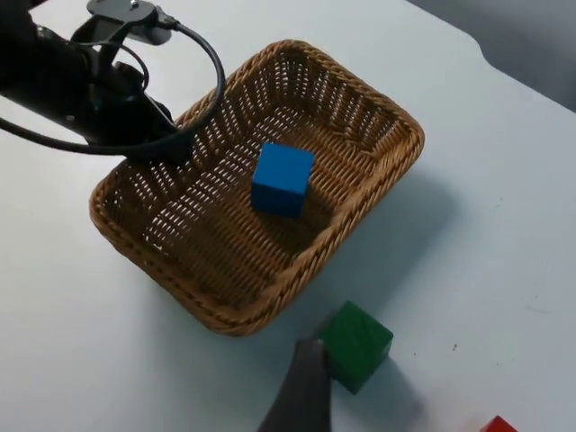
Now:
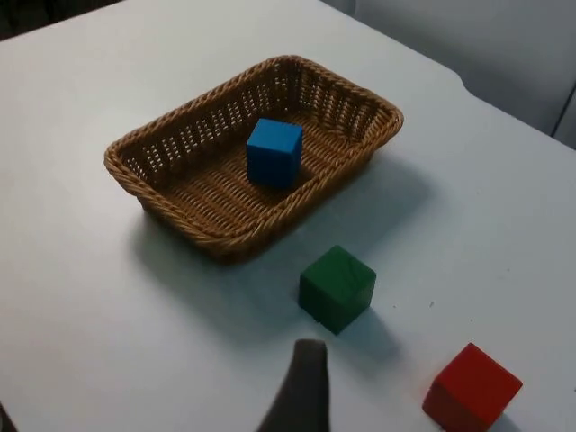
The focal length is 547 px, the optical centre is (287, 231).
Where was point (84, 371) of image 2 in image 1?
out of view
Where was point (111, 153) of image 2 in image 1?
[96, 203]
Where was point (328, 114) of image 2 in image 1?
[335, 113]
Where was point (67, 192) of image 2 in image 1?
[58, 236]
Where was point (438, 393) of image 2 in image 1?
out of view
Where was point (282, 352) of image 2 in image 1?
hidden
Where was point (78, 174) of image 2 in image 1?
[67, 212]
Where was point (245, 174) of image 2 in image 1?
[245, 199]
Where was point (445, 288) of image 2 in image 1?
[468, 326]
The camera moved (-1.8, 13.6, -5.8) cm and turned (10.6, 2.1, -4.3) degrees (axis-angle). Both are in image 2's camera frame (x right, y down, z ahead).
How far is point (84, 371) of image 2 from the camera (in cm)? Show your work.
In image 1: out of view, so can't triangulate
Depth by eye ~ 47.2 cm
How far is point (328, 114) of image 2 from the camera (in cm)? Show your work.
In image 1: (335, 113)
Lens distortion: small
Without the rotation = (335, 113) rotated by (-10.6, -2.1, 4.3) degrees = (319, 219)
Disparity in y = 219 - 114 = 105 px
Pixels from centre = 219 - 231 = -12 px
Depth = (focal length * move down - pixels from centre * move ahead) / disparity = (547 * 13.6 - (-12) * (-5.8)) / 105 = (7439.2 - 69.6) / 105 = 7369.6 / 105 = 70.2 cm
